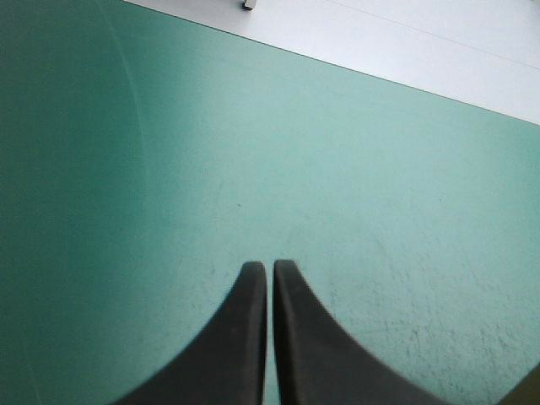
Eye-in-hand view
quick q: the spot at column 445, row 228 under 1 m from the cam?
Yes
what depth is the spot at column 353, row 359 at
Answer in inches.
Around 2.8 in
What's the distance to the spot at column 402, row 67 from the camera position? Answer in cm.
Around 58.4 cm
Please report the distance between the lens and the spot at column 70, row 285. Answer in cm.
Around 29.8 cm
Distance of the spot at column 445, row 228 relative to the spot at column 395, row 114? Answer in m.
Around 0.158 m
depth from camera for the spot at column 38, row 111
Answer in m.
Around 0.371 m
